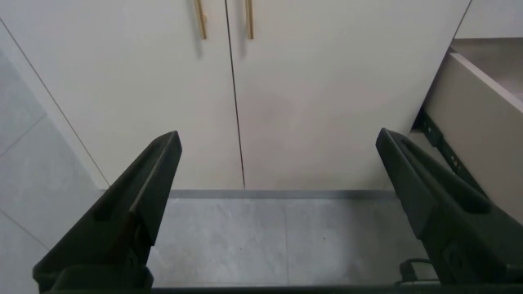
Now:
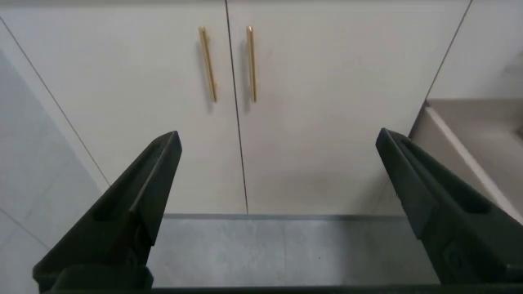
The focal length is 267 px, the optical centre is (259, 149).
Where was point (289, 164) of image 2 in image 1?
[291, 127]
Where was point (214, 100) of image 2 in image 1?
[204, 38]
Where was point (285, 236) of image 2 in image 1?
[286, 216]
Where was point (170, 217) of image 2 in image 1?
hidden
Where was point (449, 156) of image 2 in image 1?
[483, 102]
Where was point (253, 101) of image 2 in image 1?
[250, 40]
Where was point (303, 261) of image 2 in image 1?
[306, 242]
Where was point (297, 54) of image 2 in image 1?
out of view
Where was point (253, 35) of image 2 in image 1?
out of view
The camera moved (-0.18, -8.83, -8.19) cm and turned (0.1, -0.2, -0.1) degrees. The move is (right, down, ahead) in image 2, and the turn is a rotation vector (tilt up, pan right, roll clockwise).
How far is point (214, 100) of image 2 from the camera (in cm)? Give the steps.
Same point in image 1: (204, 38)
Lens distortion: small
Without the rotation = (204, 38) rotated by (-0.1, 0.2, 0.1) degrees = (205, 39)
Shift in y = 39 − 100 = -61 px
Pixels from centre = 39 − 149 = -110 px
Depth = (focal length × move down − pixels from centre × move ahead) ÷ shift = (267 × (-8.83) − (-110) × (-8.19)) ÷ (-61) = (-2357.61 − 900.9) ÷ (-61) = -3258.51 ÷ (-61) = 53.4 cm
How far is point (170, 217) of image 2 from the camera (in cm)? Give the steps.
Same point in image 1: hidden, so can't triangulate
Depth ≈ 94.4 cm
